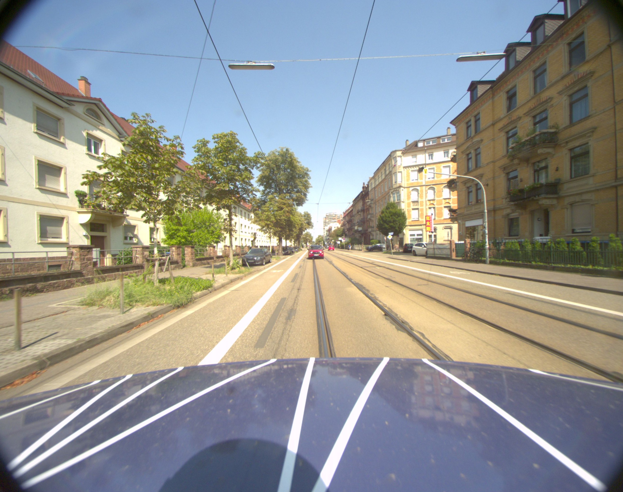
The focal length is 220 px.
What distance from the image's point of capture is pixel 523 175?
58.3ft

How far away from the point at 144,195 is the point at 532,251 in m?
17.4

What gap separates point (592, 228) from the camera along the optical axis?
13417 mm

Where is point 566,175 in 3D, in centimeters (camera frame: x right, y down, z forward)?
(1713, -494, 1475)

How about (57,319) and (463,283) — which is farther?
(463,283)

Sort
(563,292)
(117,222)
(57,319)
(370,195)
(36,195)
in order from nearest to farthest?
(57,319) < (563,292) < (36,195) < (117,222) < (370,195)

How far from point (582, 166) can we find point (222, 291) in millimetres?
23066

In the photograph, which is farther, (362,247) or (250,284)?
(362,247)

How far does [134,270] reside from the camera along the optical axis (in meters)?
10.8

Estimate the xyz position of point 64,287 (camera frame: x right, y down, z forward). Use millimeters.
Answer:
(-8738, 1391, 7697)

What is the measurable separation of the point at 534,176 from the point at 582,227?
5145 millimetres

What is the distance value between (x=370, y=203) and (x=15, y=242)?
195ft

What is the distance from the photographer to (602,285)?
24.0ft

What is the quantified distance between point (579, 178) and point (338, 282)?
17.6 metres

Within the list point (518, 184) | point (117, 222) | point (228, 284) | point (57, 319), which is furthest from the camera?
point (518, 184)

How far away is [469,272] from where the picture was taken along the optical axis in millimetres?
11914

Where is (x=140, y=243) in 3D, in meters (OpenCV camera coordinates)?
(-14.86, -0.43, 18.88)

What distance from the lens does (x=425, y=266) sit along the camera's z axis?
1478 centimetres

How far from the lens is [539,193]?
1548cm

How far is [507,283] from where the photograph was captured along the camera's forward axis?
27.2 feet

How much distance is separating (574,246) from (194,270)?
20.5 meters

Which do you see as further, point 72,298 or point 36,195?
point 36,195

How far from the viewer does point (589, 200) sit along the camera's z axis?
44.3ft
